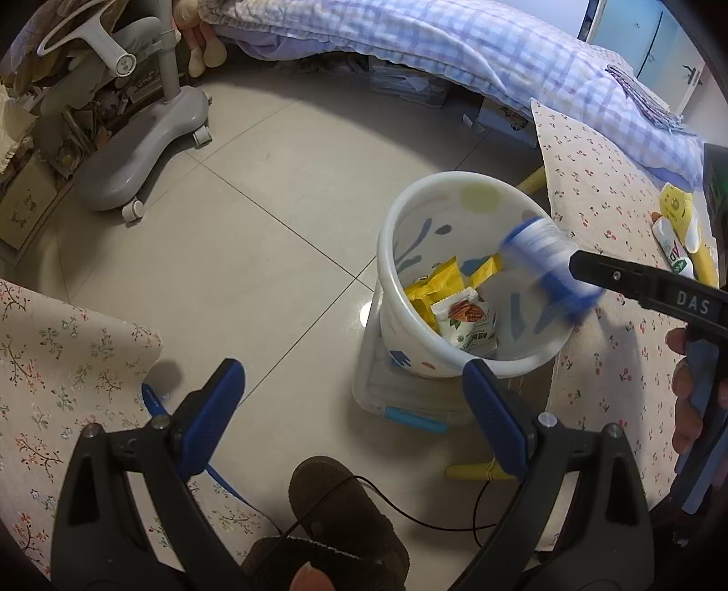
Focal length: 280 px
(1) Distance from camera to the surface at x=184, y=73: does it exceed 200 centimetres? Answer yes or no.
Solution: No
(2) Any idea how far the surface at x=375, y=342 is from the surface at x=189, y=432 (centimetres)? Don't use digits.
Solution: Thirty-one centimetres
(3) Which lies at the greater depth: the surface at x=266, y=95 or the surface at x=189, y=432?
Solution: The surface at x=266, y=95
